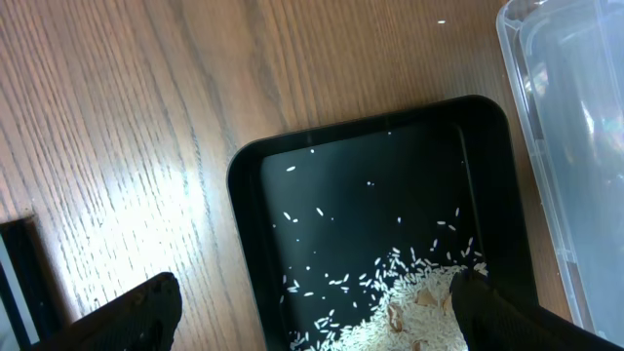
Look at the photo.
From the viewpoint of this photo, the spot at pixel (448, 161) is 10 inches away.
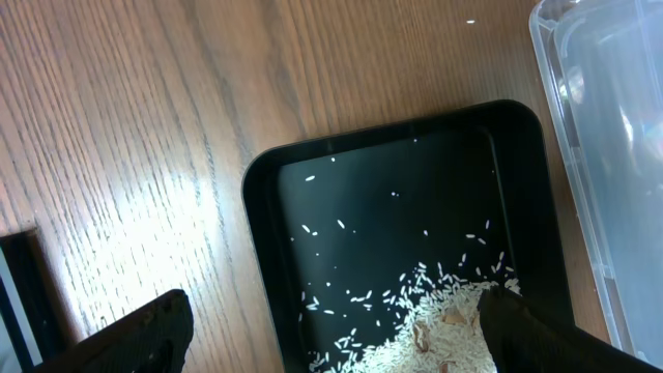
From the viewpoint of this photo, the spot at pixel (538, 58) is 10 inches away.
